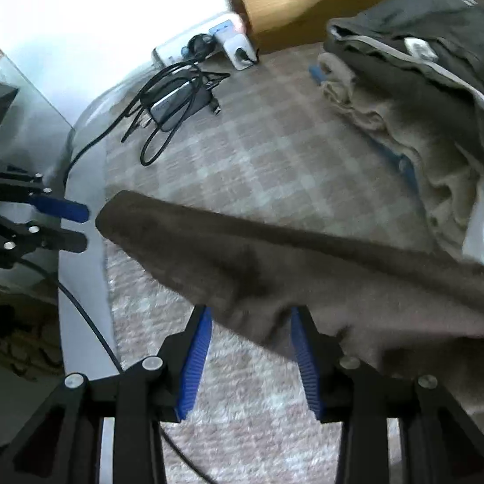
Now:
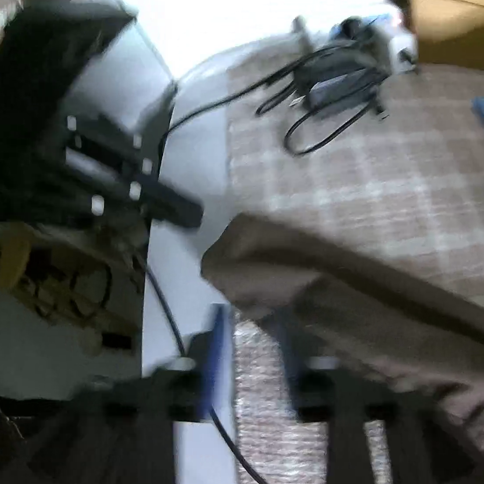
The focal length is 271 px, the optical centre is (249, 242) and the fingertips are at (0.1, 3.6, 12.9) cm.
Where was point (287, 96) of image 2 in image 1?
[140, 120]
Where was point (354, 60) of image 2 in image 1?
[182, 75]
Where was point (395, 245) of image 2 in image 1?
[221, 211]
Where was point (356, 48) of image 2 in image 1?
[195, 62]
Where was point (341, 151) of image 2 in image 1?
[181, 151]
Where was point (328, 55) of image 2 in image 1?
[164, 77]
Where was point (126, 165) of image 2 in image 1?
[33, 194]
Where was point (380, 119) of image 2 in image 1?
[215, 114]
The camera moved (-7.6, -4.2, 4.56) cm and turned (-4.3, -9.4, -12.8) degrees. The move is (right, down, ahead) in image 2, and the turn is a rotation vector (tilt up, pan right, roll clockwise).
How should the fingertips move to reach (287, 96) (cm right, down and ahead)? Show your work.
Same point in image 1: (140, 120)
Lens distortion: too large to triangulate
Depth by eye ≈ 23.2 cm
Right of the camera ≈ 3.6 cm
Down from the camera ≈ -14.0 cm
Offset = (right, down, depth) − fingertips = (3.6, -14.0, 23.2) − (0.1, 3.6, 12.9) = (3.5, -17.6, 10.3) cm
Between the fingers? no
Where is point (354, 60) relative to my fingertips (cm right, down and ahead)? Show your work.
Same point in image 1: (182, 75)
Lens distortion: too large to triangulate
Depth by eye ≈ 17.6 cm
Right of the camera ≈ 8.8 cm
Down from the camera ≈ -15.2 cm
Offset = (right, down, depth) − fingertips = (8.8, -15.2, 17.6) − (0.1, 3.6, 12.9) = (8.7, -18.8, 4.7) cm
Between the fingers? no
